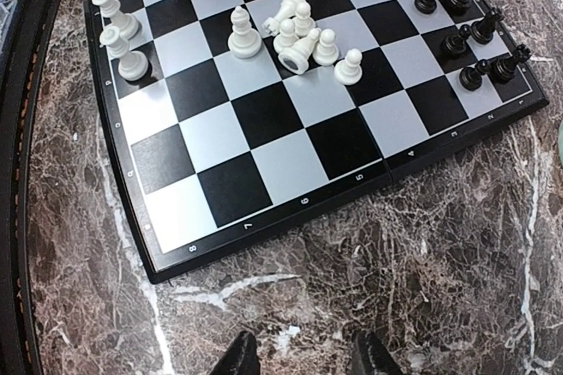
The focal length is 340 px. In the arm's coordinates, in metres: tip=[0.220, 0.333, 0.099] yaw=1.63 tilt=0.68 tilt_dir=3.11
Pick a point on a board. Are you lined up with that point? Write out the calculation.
Board: at (232, 149)
Where the gripper would land if it went straight down: (295, 304)
Offset right in the picture ~ -0.033 m
Offset up in the picture ~ 0.083 m
Picture right, in the arm's axes = (cos(yaw), sin(yaw)) = (cos(1.63), sin(1.63)) = (-0.059, 0.998)
Picture up, in the arm's axes = (-sin(yaw), cos(yaw)) = (-0.998, -0.059)
Move = offset right * picture right + offset up * picture up = -0.033 * (-0.059, 0.998) + 0.083 * (-0.998, -0.059) = (-0.081, -0.038) m
New position = tip + move = (0.220, 0.333) + (-0.081, -0.038) = (0.139, 0.295) m
Distance to move = sqrt((-0.081)**2 + (-0.038)**2) = 0.089 m
Lined up (within 0.02 m)? 0.089 >= 0.02, so no
